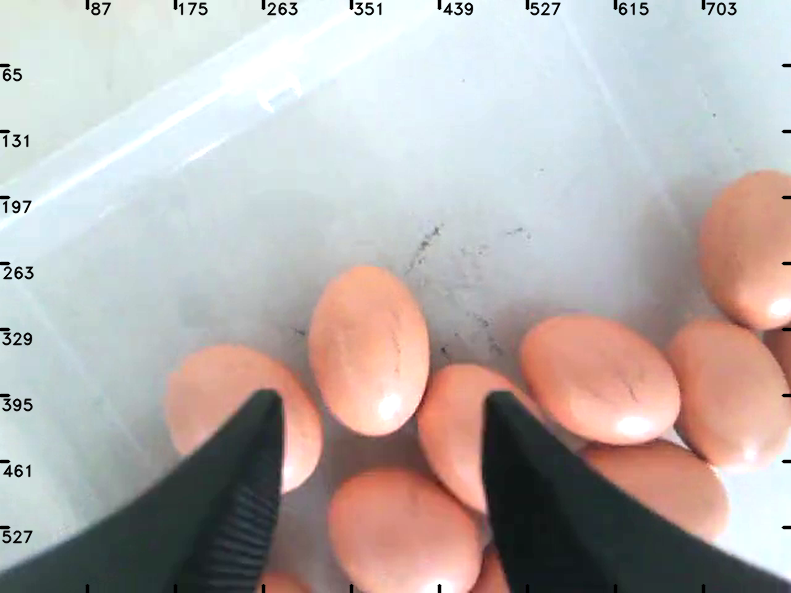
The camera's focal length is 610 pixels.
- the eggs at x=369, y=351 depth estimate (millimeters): 196
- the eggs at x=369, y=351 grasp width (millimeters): 41
